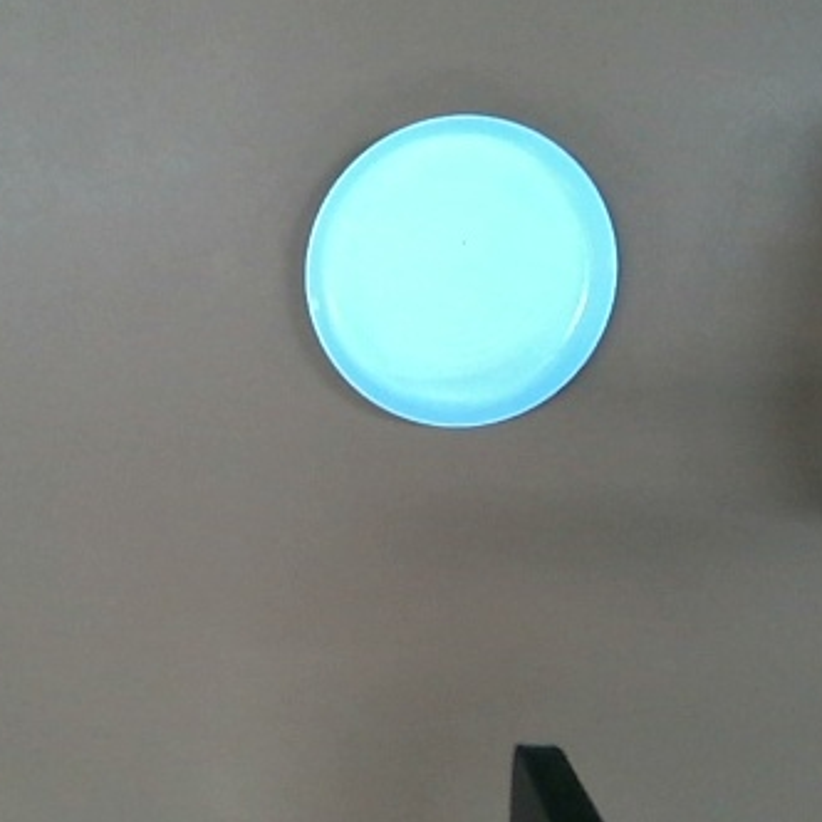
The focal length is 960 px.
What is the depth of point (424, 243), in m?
0.588
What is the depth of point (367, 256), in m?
0.591
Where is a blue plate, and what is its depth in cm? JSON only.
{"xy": [464, 238], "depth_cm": 58.6}
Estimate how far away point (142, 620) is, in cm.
65.2
